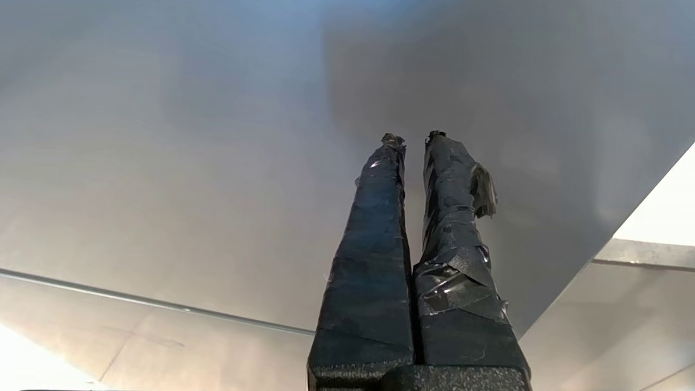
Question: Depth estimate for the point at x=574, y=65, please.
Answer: 14.2 cm.

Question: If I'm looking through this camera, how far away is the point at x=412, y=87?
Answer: 15.9 cm.

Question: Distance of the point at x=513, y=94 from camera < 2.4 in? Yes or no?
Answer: No.

